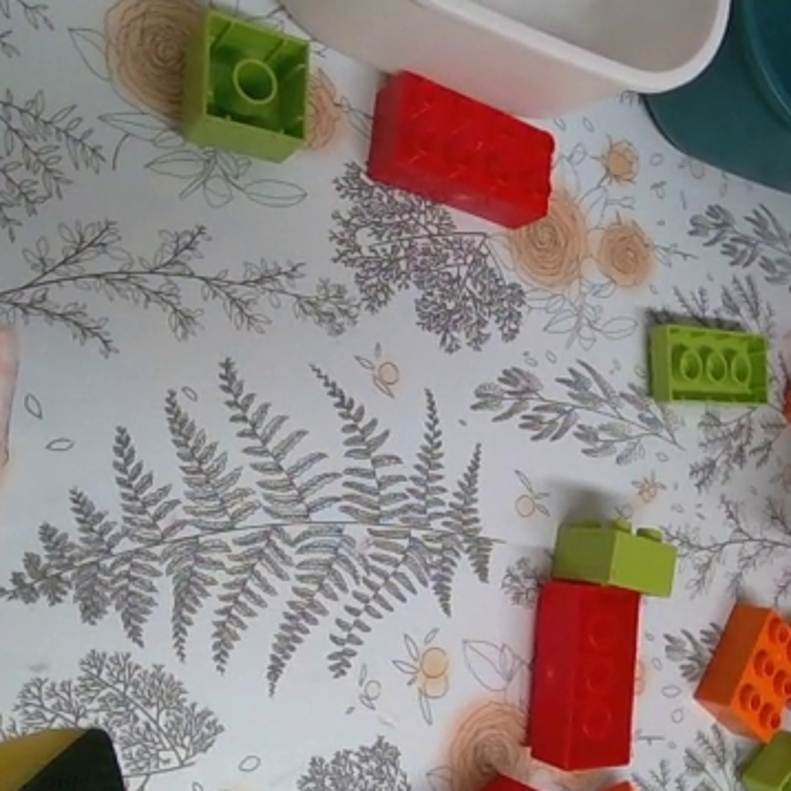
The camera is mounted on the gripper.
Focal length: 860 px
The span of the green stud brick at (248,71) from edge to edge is 3.4 cm.
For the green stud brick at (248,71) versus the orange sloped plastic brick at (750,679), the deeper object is the orange sloped plastic brick.
